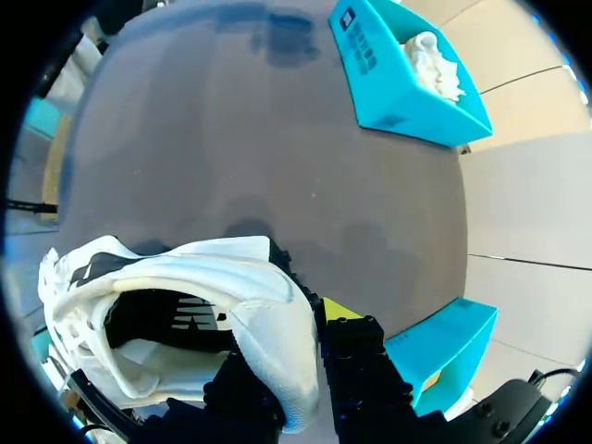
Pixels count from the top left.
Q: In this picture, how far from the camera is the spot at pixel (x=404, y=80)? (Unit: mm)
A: Roughly 172 mm.
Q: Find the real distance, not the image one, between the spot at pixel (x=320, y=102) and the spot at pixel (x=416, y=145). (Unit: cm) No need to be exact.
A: ~22 cm
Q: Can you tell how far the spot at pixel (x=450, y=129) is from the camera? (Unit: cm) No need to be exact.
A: I'd estimate 26 cm.
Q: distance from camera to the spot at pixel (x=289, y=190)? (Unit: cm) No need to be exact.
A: The depth is 26 cm.
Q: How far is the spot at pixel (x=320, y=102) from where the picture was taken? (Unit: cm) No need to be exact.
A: The spot at pixel (x=320, y=102) sits about 27 cm away.
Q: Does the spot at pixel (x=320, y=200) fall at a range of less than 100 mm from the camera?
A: no
